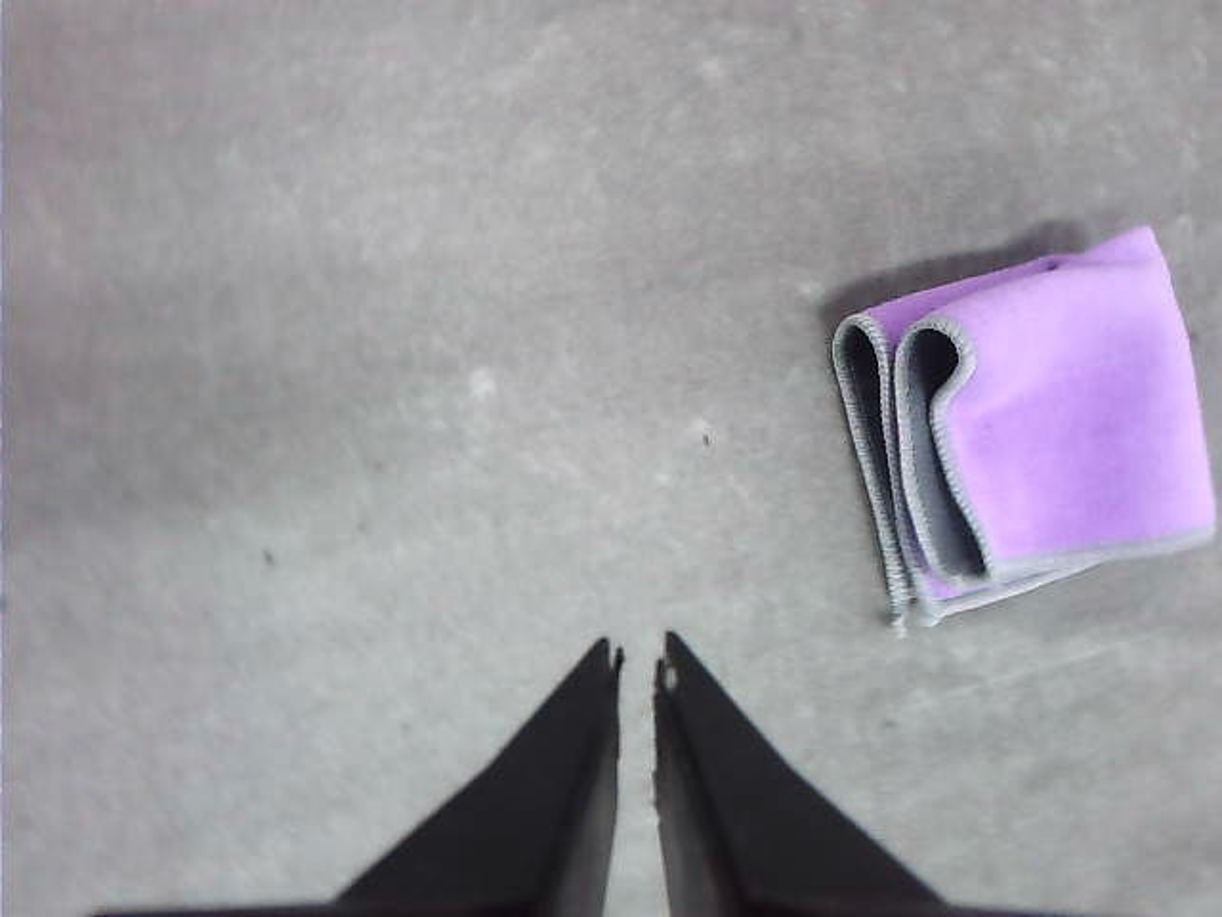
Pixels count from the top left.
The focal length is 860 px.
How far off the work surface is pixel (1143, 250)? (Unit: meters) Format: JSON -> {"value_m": 0.023}
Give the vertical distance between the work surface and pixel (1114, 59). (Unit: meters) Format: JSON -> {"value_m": 0.000}
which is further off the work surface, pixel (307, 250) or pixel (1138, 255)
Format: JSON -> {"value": "pixel (1138, 255)"}
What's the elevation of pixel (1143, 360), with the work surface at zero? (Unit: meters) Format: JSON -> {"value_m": 0.021}
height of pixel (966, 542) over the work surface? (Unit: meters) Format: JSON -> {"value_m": 0.019}
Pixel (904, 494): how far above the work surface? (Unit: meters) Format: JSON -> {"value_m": 0.016}
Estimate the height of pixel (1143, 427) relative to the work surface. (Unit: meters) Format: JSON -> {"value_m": 0.017}
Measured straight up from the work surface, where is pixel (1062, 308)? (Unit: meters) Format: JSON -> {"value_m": 0.026}
